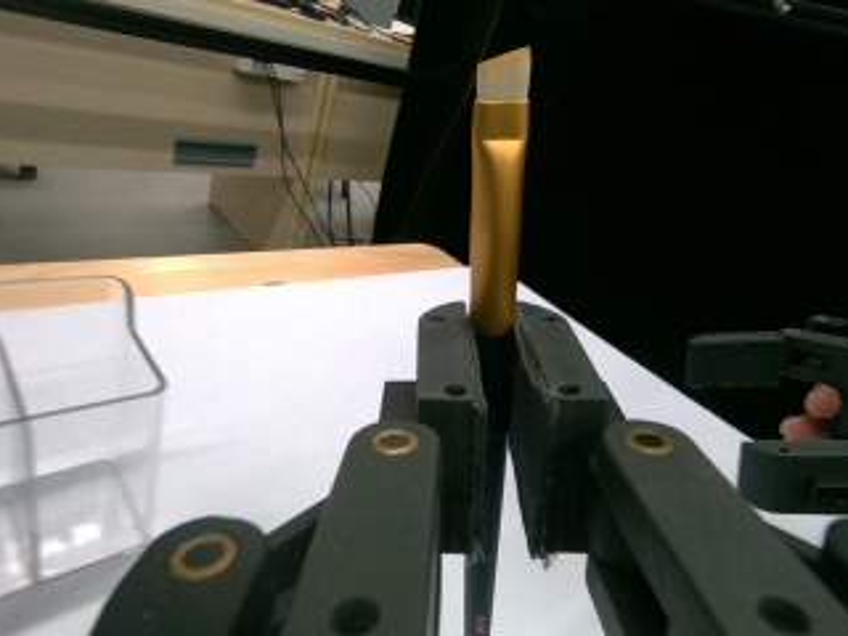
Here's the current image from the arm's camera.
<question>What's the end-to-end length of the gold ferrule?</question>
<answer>3.8 cm.</answer>
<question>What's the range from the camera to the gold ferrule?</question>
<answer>8.8 cm.</answer>
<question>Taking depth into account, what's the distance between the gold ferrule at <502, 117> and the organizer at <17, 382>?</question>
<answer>22.4 cm.</answer>
